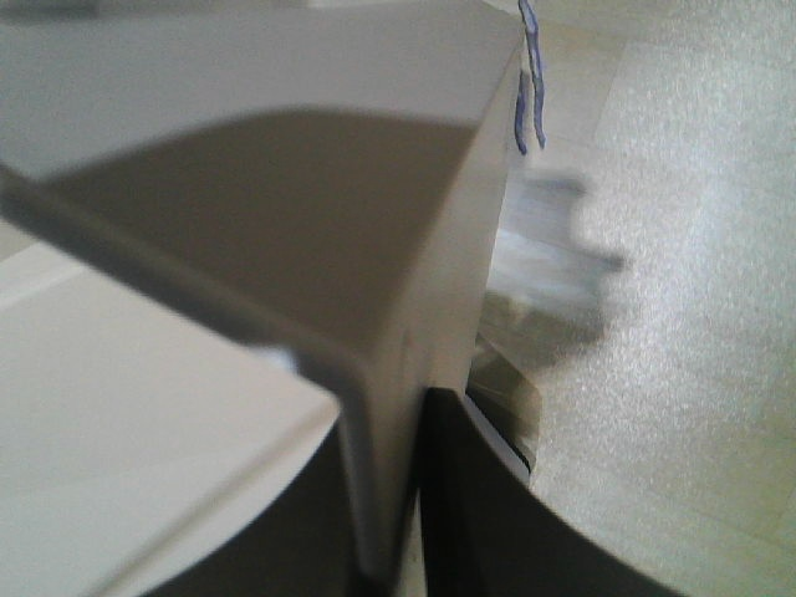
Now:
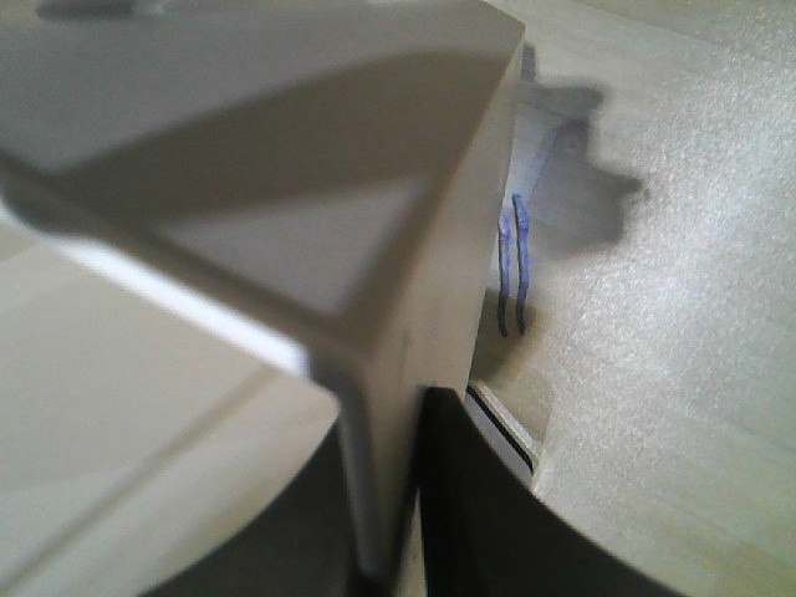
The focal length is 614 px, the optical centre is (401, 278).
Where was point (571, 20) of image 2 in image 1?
out of view
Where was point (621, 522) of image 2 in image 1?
[676, 329]
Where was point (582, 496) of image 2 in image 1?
[633, 310]
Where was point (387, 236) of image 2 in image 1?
moved
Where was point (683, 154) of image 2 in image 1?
out of view
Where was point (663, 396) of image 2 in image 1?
[707, 187]
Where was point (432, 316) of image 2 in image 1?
moved
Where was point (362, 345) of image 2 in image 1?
on the gripper
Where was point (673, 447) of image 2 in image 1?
[723, 238]
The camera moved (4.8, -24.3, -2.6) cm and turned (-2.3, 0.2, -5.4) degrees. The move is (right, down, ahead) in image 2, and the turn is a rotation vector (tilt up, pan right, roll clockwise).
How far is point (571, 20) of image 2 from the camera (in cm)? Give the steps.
Match in image 1: out of view, so can't triangulate
Depth by eye ~ 74.5 cm
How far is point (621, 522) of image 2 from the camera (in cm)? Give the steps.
Match in image 1: (676, 329)
Lens distortion: small
Corrected for the turn = (676, 329) rotated by (2.3, -0.2, 5.4) degrees = (668, 330)
Parallax in y = 330 - 522 = -192 px
Pixels from centre = 330 - 278 = 52 px
Depth = (focal length * move down - pixels from centre * move ahead) / parallax = (614 * (-24.3) - 52 * (-2.6)) / (-192) = (-14920.2 - (-135.2)) / (-192) = -14785 / (-192) = 77.0 cm
